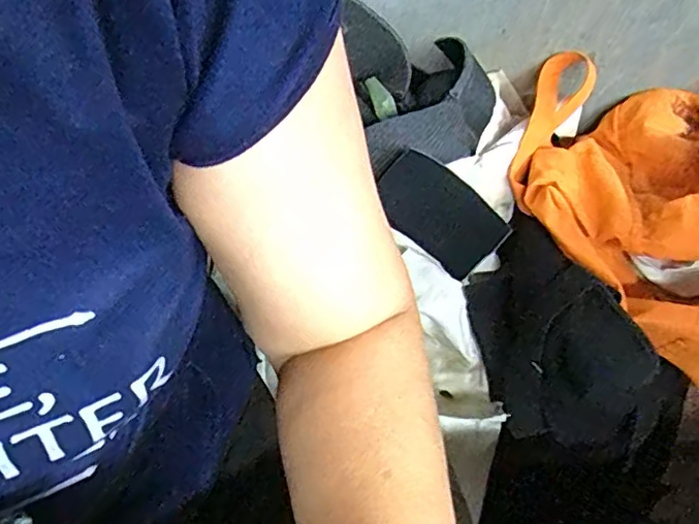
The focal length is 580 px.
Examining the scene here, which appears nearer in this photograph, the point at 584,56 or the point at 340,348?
the point at 340,348

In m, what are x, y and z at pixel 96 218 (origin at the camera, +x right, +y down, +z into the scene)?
(-0.081, -0.014, 0.185)

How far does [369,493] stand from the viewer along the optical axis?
232mm

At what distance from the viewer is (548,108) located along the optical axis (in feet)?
1.879

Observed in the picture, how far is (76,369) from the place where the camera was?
0.718 feet

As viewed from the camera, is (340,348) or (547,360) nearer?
(340,348)

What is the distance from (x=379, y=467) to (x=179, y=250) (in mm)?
119

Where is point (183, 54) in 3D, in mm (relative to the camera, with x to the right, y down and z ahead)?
(-46, -58, 161)

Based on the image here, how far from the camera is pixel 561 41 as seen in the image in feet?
1.839

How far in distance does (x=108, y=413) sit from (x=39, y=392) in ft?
0.097

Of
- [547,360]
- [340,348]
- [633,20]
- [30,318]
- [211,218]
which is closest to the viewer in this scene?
[30,318]

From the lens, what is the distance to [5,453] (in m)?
0.220

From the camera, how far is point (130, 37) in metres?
0.153

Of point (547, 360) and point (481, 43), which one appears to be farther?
point (481, 43)

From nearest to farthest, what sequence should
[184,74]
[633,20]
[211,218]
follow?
[184,74], [211,218], [633,20]

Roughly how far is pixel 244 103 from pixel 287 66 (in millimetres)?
17

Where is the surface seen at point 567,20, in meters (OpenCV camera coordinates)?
(0.202, -0.225, 0.546)

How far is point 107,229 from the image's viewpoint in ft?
0.623

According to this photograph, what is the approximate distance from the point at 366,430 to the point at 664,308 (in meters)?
0.322

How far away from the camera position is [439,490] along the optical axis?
246 mm

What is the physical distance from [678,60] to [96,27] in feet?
1.988

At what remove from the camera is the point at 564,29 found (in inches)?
21.72

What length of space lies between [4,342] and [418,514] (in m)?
0.166
